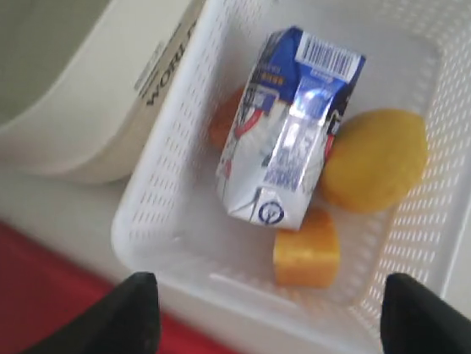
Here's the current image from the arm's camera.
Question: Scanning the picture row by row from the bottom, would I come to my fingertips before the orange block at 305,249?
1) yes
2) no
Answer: 1)

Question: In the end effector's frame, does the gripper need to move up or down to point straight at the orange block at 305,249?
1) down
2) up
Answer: 1)

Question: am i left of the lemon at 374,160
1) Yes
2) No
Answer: 1)

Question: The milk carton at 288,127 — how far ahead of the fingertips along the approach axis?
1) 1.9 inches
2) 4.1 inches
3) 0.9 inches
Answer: 2)

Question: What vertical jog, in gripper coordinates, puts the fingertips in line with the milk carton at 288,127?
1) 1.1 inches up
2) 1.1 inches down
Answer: 1)

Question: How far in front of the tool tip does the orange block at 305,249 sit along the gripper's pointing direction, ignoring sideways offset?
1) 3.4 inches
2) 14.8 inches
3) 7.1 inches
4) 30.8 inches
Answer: 1)

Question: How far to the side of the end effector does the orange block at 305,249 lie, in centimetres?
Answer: 1.8 centimetres right

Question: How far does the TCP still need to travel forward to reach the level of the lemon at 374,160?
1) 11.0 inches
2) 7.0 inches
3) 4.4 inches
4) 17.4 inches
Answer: 3)

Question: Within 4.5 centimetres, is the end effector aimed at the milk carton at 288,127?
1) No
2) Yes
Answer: 2)

